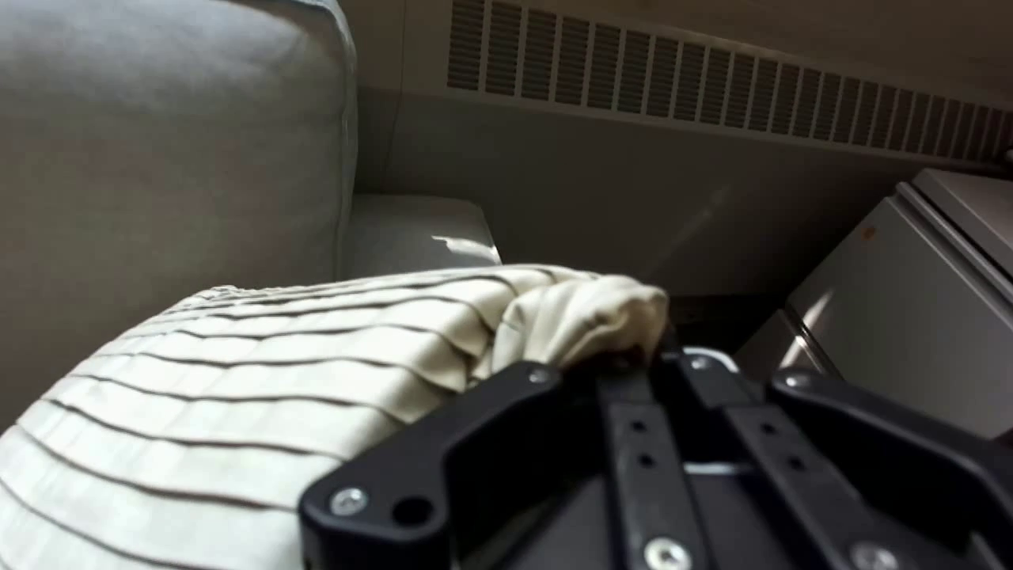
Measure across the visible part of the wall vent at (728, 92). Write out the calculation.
Real size: about 11.0 cm
Opposite edges: (724, 126), (735, 51)
Size in the image = sqrt((735 - 724)^2 + (126 - 51)^2) = 76 px
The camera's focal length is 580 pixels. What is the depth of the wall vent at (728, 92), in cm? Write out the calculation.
Depth = focal length * real size / size in the image = 580 * 11.0 / 76 = 83.9 cm
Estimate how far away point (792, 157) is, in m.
1.01
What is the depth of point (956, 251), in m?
0.89
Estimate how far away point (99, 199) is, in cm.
39.1
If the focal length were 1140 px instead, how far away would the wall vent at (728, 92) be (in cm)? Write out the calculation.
Depth = focal length * real size / size in the image = 1140 * 11.0 / 76 = 165.0 cm
